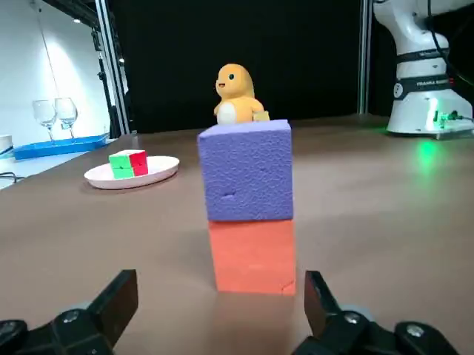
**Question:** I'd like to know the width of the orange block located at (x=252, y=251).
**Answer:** 60 mm

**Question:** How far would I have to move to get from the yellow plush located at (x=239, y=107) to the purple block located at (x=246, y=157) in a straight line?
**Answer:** 729 mm

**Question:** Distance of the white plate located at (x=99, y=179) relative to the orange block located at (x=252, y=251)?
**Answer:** 442 mm

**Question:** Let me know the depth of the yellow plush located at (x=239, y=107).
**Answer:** 883 mm

